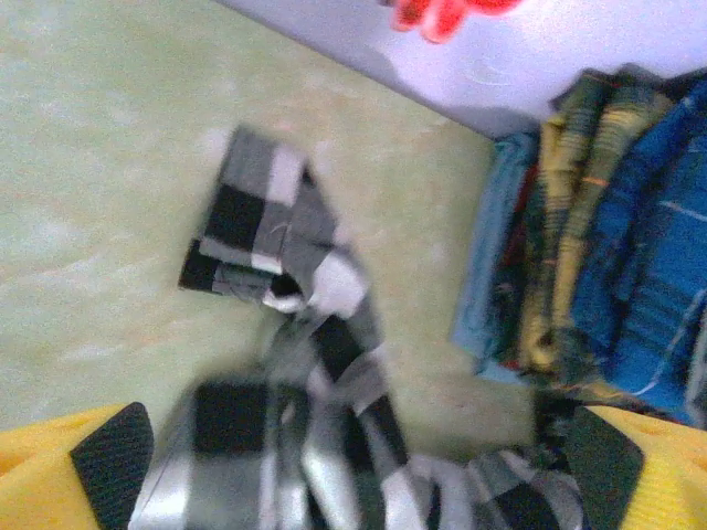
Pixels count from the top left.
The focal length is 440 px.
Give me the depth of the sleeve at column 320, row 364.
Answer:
about 25.3 cm
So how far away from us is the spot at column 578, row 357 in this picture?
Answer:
about 27.3 cm
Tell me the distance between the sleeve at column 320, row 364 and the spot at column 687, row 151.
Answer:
about 25.6 cm
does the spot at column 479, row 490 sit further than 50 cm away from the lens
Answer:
no
